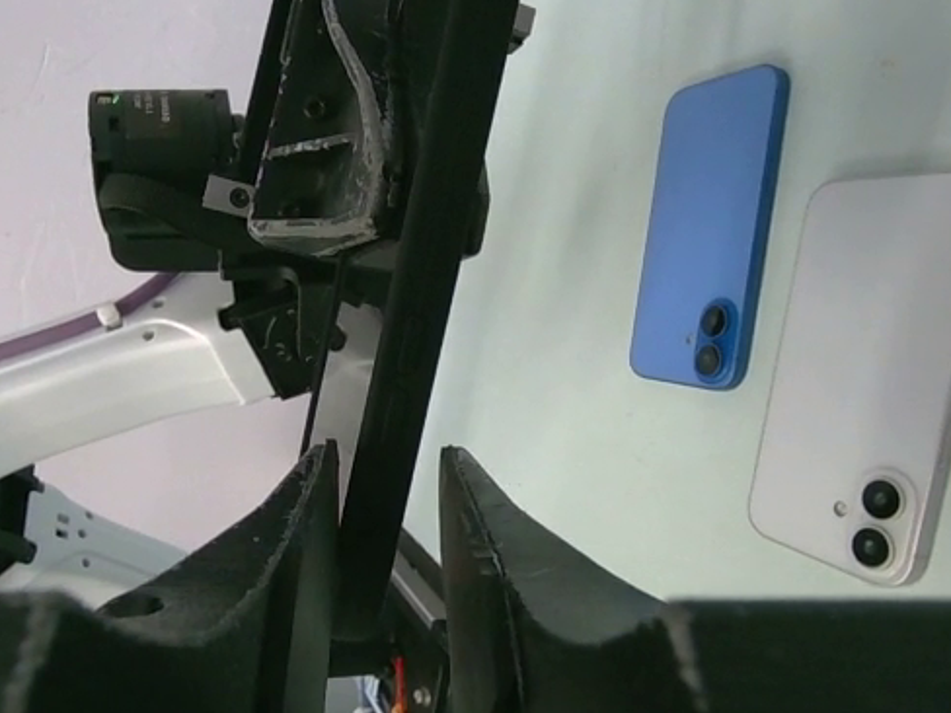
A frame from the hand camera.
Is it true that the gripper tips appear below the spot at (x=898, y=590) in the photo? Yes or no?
No.
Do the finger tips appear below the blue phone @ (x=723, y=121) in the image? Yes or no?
Yes.
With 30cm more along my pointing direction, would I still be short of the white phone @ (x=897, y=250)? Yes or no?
No
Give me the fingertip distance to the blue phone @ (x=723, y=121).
29cm from the fingertips.
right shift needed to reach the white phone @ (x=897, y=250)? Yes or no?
Yes
